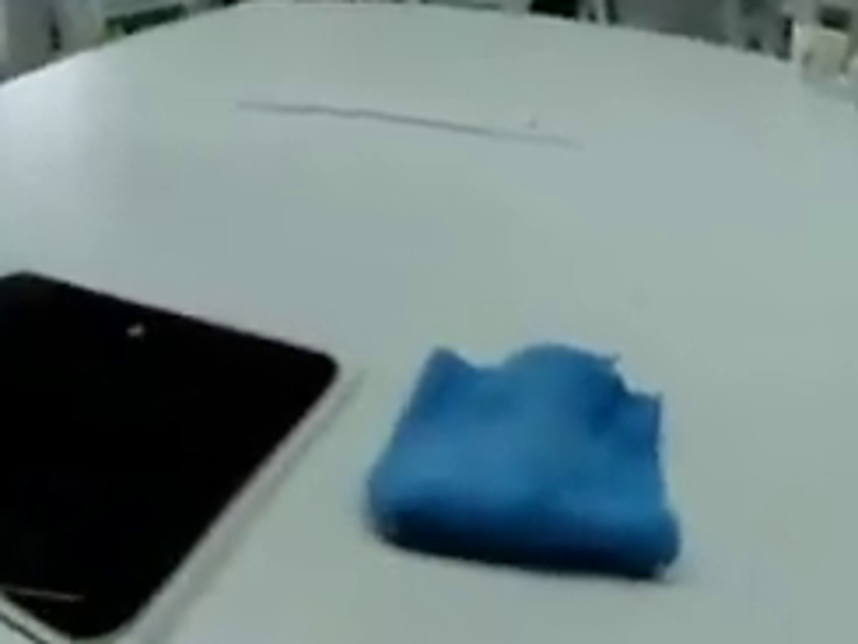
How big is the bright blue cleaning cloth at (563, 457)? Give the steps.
Real size ≈ 9.3 cm
Endpoints: (390, 442), (659, 466)
Size in the image = √((659 − 390)² + (466 − 442)²) = 270 px
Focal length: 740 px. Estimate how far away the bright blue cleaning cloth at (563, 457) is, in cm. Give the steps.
Depth = focal length × real size / size in the image = 740 × 9.3 / 270 = 25.5 cm
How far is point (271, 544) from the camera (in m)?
0.23
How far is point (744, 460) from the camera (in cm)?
26.7
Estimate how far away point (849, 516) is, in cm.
24.3
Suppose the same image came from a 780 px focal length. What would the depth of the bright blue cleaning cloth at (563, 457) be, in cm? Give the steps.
Depth = focal length × real size / size in the image = 780 × 9.3 / 270 = 26.9 cm
